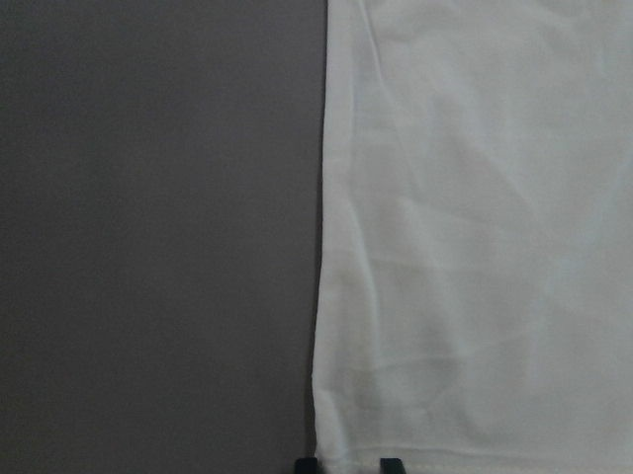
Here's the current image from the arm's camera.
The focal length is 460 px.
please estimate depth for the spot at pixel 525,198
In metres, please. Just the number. 0.168
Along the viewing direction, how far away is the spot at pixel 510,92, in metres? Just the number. 0.169
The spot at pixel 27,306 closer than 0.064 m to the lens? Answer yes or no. no
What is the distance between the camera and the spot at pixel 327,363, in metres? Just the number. 0.161
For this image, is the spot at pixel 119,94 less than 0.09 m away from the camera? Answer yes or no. no
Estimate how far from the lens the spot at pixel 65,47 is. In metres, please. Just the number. 0.159
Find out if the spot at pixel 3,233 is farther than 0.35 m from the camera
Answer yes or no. no
